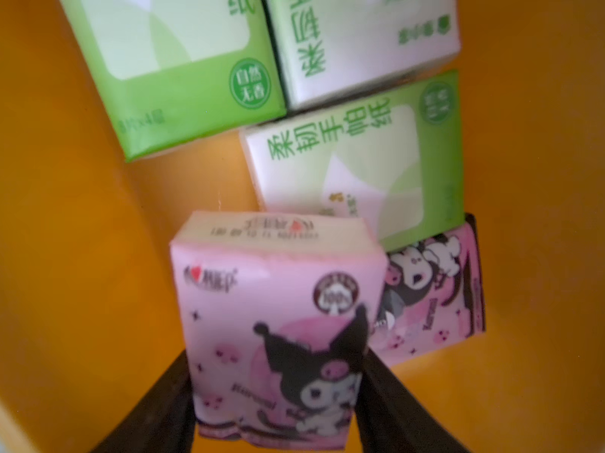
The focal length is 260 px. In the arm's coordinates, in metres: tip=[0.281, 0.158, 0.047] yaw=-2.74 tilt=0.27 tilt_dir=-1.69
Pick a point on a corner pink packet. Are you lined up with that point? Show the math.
Corner pink packet: pixel (253, 326)
Going straight down, the gripper lands at: (272, 369)
Offset right in the image ≈ -0.007 m
Offset up in the image ≈ 0.031 m
Image right, in the arm's axes = (cos(yaw), sin(yaw)) = (cos(-2.74), sin(-2.74)) = (-0.920, -0.391)
Image up, in the arm's axes = (-sin(yaw), cos(yaw)) = (0.391, -0.920)
Move = offset right × image right + offset up × image up = -0.007 × (-0.920, -0.391) + 0.031 × (0.391, -0.920) = (0.019, -0.026) m
New position = tip + move = (0.281, 0.158) + (0.019, -0.026) = (0.300, 0.132) m
Distance to move = √(0.019² + (-0.026)²) = 0.032 m
Lined up (within 0.02 m)? 0.032 ≥ 0.02, so no
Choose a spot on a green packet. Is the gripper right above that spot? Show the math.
Green packet: pixel (180, 62)
Going straight down, the gripper lands at: (272, 369)
Offset right in the image ≈ -0.026 m
Offset up in the image ≈ 0.097 m
Image right, in the arm's axes = (cos(yaw), sin(yaw)) = (cos(-2.74), sin(-2.74)) = (-0.920, -0.391)
Image up, in the arm's axes = (-sin(yaw), cos(yaw)) = (0.391, -0.920)
Move = offset right × image right + offset up × image up = -0.026 × (-0.920, -0.391) + 0.097 × (0.391, -0.920) = (0.062, -0.079) m
New position = tip + move = (0.281, 0.158) + (0.062, -0.079) = (0.343, 0.079) m
Distance to move = √(0.062² + (-0.079)²) = 0.100 m
Lined up (within 0.02 m)? 0.100 ≥ 0.02, so no
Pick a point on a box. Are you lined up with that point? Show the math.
Box: pixel (349, 44)
Going straight down, the gripper lands at: (272, 369)
Offset right in the image ≈ 0.023 m
Offset up in the image ≈ 0.103 m
Image right, in the arm's axes = (cos(yaw), sin(yaw)) = (cos(-2.74), sin(-2.74)) = (-0.920, -0.391)
Image up, in the arm's axes = (-sin(yaw), cos(yaw)) = (0.391, -0.920)
Move = offset right × image right + offset up × image up = 0.023 × (-0.920, -0.391) + 0.103 × (0.391, -0.920) = (0.019, -0.104) m
New position = tip + move = (0.281, 0.158) + (0.019, -0.104) = (0.300, 0.054) m
Distance to move = √(0.019² + (-0.104)²) = 0.106 m
Lined up (within 0.02 m)? 0.106 ≥ 0.02, so no
